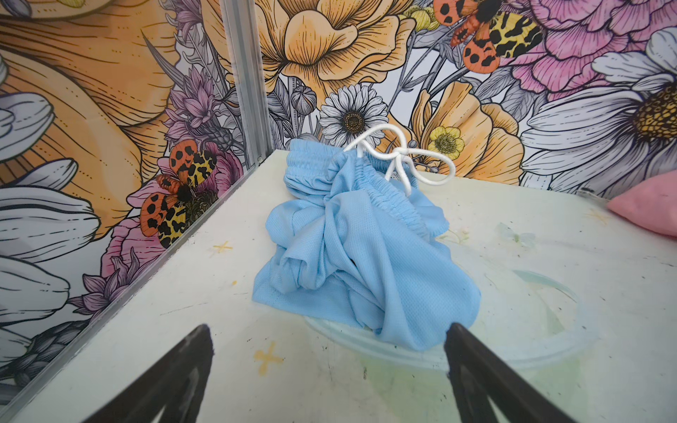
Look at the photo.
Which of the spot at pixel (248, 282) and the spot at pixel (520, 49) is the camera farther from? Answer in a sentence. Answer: Ranking the spot at pixel (248, 282) and the spot at pixel (520, 49) by depth, the farther comes out as the spot at pixel (520, 49).
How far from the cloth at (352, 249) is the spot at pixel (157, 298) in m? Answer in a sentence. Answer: Between the spot at pixel (157, 298) and the cloth at (352, 249), the distance is 0.200 metres.
